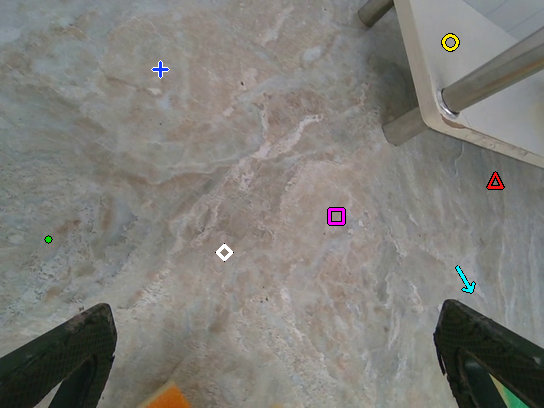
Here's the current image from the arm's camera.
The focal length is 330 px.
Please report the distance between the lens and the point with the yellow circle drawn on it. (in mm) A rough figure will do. approximately 344 millimeters
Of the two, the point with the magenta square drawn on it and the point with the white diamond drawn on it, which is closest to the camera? the point with the white diamond drawn on it
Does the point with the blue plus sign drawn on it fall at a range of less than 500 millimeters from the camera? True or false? true
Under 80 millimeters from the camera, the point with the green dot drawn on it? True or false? false
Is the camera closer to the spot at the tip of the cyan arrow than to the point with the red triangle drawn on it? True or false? true
